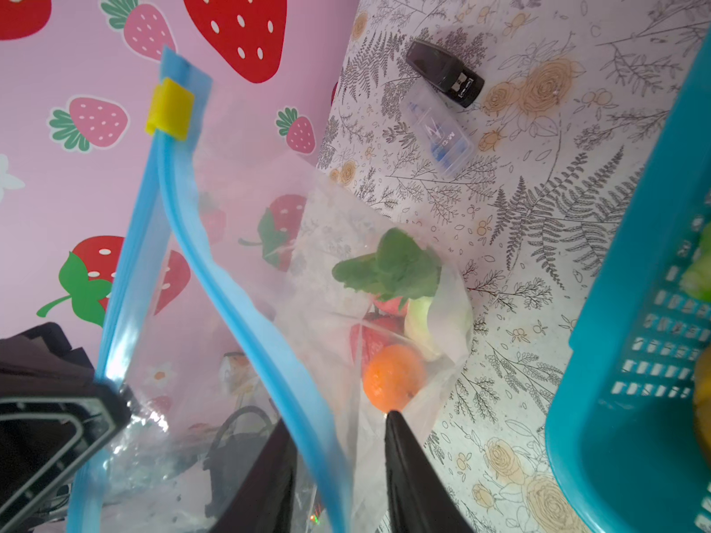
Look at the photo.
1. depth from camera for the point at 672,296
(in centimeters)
14.0
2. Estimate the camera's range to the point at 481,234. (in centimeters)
29.7
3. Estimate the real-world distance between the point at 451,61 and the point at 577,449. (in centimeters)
30.1
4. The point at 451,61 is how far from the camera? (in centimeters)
28.9
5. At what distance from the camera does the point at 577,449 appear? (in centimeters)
14.1
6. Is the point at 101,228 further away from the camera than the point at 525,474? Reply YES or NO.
YES
